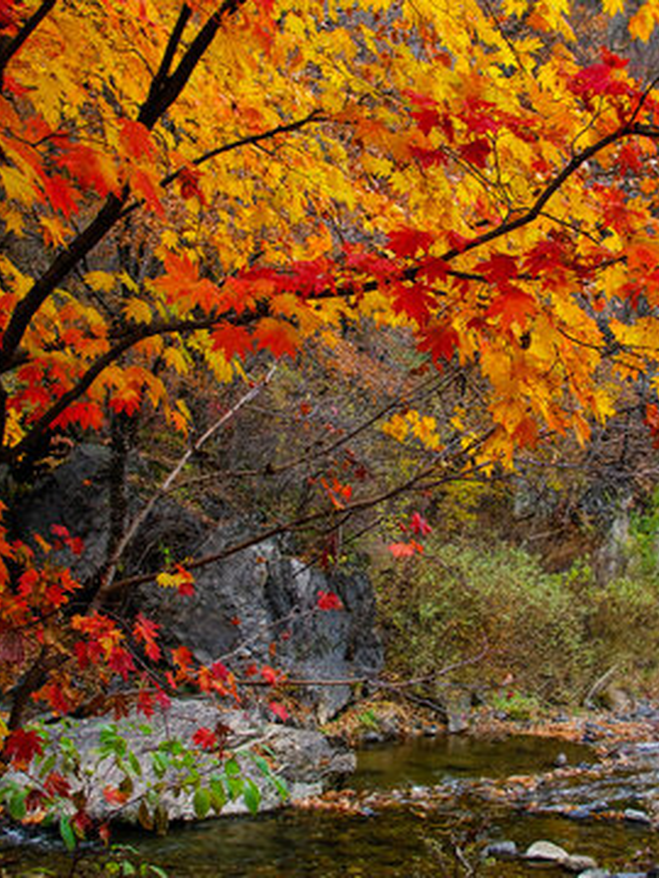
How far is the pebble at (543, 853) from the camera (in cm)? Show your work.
Edge pixels: (525, 850), (569, 855)
Physical size ≈ 28.7 cm
Apparent size = √((569 - 525)² + (855 - 850)²) = 44 px
Focal length ≈ 790 px
Distance from the camera = focal length · physical size / apparent size = 790 · 28.7 / 44 = 515.3 cm
